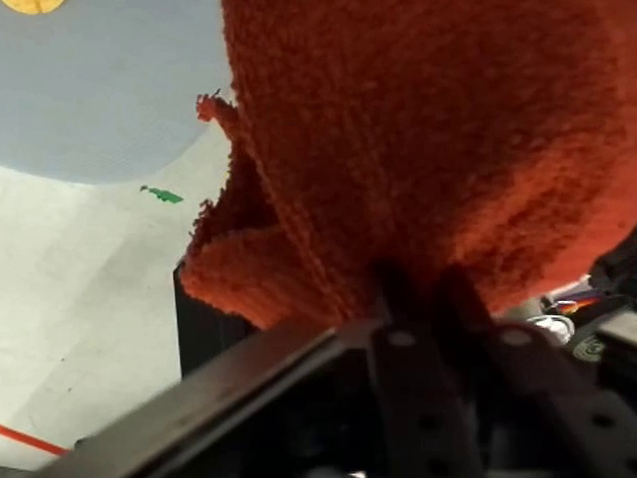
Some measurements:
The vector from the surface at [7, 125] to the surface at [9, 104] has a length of 30mm.
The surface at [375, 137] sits 169mm from the camera.
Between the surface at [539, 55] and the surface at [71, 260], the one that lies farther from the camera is the surface at [71, 260].
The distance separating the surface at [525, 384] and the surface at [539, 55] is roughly 80mm.
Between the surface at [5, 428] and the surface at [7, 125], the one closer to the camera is the surface at [7, 125].
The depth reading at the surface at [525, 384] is 120mm.
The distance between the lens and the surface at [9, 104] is 820mm.
